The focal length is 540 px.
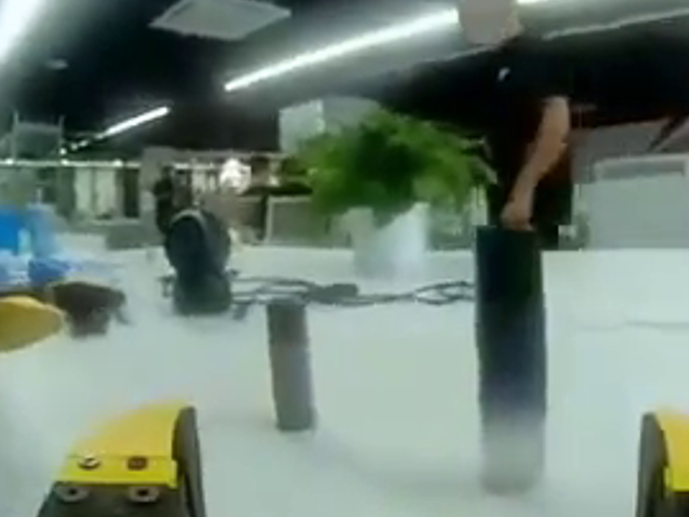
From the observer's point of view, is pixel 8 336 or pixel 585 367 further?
pixel 585 367

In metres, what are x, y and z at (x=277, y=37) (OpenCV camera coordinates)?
(-0.625, -1.888, 4.420)

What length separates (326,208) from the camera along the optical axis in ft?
3.246

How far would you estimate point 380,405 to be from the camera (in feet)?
1.183

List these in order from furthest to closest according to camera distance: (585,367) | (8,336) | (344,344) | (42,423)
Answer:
(344,344), (585,367), (42,423), (8,336)

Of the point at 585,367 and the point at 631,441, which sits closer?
the point at 631,441

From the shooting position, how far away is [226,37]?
4199mm

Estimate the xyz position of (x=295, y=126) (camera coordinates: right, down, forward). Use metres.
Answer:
(-0.471, -1.218, 4.980)

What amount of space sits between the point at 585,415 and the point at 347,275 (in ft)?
2.543

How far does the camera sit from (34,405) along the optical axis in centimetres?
34.1

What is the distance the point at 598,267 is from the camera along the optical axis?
2.792 feet

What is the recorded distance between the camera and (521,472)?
0.234 metres

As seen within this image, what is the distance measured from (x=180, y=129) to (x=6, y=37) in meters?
1.996

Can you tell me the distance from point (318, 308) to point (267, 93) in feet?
15.217

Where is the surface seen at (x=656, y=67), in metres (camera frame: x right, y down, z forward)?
(2.964, -1.761, 4.316)

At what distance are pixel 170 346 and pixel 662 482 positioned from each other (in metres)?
0.514

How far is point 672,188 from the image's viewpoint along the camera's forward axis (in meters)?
1.219

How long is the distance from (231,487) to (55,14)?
4547 mm

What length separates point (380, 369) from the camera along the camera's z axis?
1.458 ft

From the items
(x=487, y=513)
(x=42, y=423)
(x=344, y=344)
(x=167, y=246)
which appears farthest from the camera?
(x=167, y=246)

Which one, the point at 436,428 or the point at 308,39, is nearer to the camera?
the point at 436,428

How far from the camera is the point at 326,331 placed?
595mm

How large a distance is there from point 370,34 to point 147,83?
243.3 cm
